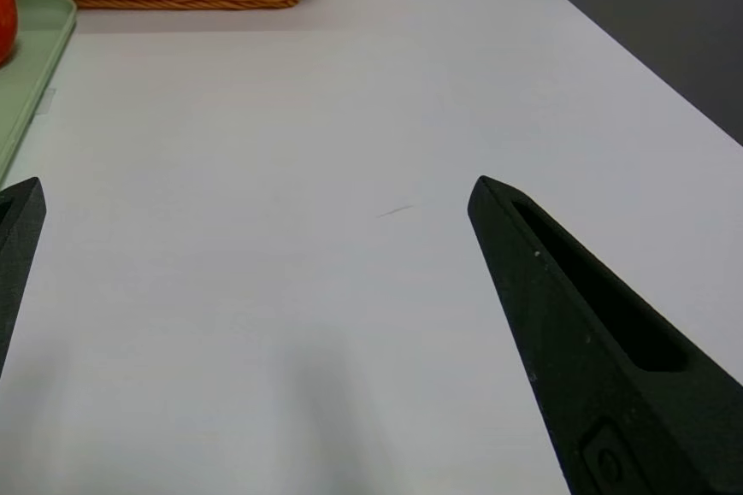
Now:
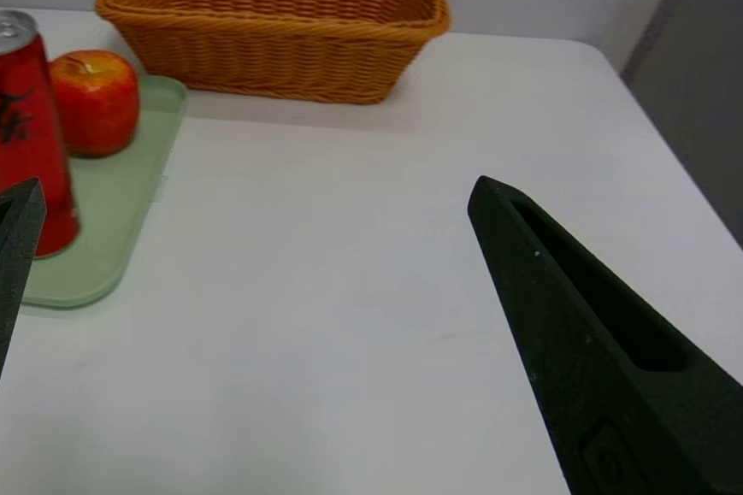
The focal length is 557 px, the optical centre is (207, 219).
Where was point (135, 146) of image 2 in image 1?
[14, 65]
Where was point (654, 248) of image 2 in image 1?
[599, 108]
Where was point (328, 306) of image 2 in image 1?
[254, 195]
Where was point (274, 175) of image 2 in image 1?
[180, 77]
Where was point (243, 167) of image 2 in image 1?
[144, 73]
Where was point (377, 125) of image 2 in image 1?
[292, 25]
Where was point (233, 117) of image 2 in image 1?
[131, 30]
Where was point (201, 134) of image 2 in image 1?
[94, 47]
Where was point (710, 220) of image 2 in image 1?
[648, 80]
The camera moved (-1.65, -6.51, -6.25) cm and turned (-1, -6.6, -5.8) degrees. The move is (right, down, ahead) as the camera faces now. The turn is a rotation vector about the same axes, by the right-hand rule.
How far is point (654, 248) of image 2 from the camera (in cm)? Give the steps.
Same point in image 1: (599, 108)
Lens distortion: small
Without the rotation = (599, 108) rotated by (1, 6.6, 5.8) degrees = (717, 134)
Shift in y = 134 - 248 = -114 px
Pixels from centre = 134 - 219 = -85 px
Depth = (focal length * move down - pixels from centre * move ahead) / shift = (557 * (-6.51) - (-85) * (-6.25)) / (-114) = (-3626.07 - 531.25) / (-114) = -4157.32 / (-114) = 36.5 cm
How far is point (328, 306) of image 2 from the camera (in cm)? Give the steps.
Same point in image 1: (254, 195)
Lens distortion: small
Without the rotation = (254, 195) rotated by (1, 6.6, 5.8) degrees = (322, 193)
Shift in y = 193 - 306 = -113 px
Pixels from centre = 193 - 219 = -26 px
Depth = (focal length * move down - pixels from centre * move ahead) / shift = (557 * (-6.51) - (-26) * (-6.25)) / (-113) = (-3626.07 - 162.5) / (-113) = -3788.57 / (-113) = 33.5 cm
